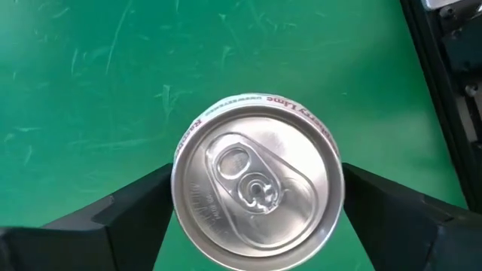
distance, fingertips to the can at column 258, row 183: 2.0 cm
